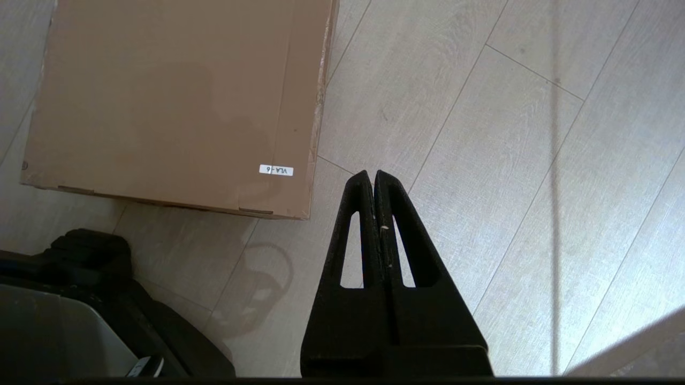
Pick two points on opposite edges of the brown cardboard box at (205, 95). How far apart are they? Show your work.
Physical size ≈ 35.2 cm
Endpoints: (42, 74), (321, 111)
Apparent size = √((321 − 42)² + (111 − 74)²) = 281 px
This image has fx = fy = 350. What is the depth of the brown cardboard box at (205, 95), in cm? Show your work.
Distance from the camera = focal length × physical size ÷ apparent size = 350 × 35.2 ÷ 281 = 43.8 cm
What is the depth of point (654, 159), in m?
0.60
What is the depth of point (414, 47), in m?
0.57
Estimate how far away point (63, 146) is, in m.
0.42
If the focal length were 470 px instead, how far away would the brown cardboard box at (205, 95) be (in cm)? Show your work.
Distance from the camera = focal length × physical size ÷ apparent size = 470 × 35.2 ÷ 281 = 58.9 cm
